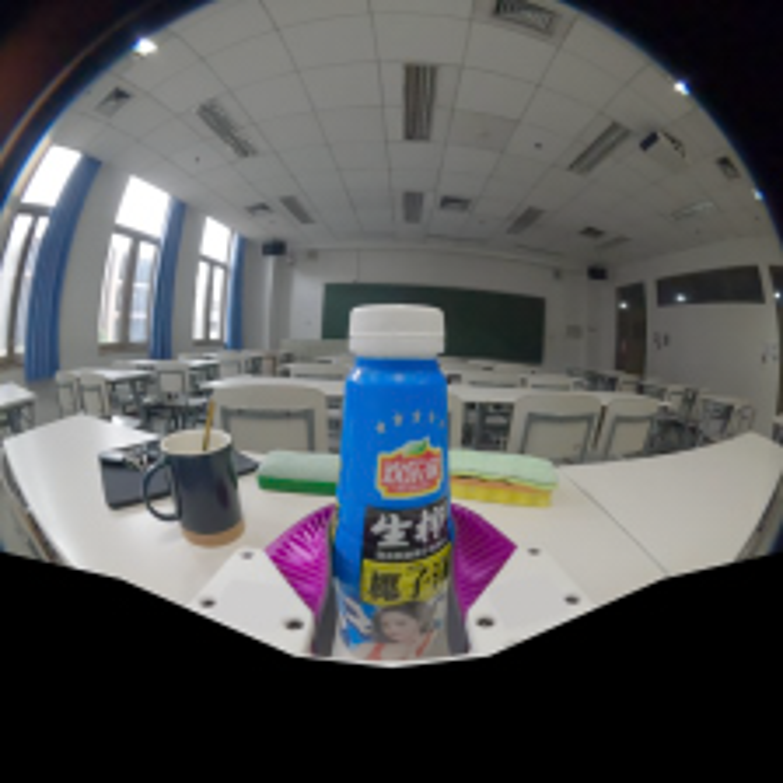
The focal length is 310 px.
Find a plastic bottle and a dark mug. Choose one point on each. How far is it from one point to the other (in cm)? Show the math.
Plastic bottle: pixel (393, 533), depth ≈ 9.7 cm
Dark mug: pixel (204, 494), depth ≈ 22.6 cm
Gap across the image ≈ 17.5 cm
Depth gap = 22.6 - 9.7 = 12.9 cm
Total distance = √(gap across the image² + depth gap²) = √(17.5² + 12.9²) = 21.7 cm
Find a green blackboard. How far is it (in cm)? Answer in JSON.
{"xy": [484, 323], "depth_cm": 545.5}
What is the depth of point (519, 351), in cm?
546.5
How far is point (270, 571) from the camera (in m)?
0.081
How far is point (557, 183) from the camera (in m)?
2.512
